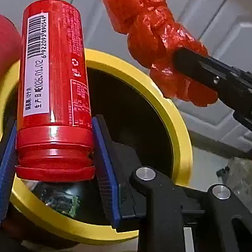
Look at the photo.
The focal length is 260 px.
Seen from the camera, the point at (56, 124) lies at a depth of 99 millimetres.
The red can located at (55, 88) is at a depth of 104 millimetres.
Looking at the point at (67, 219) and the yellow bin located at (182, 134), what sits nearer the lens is the point at (67, 219).
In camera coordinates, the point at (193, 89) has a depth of 196 millimetres.
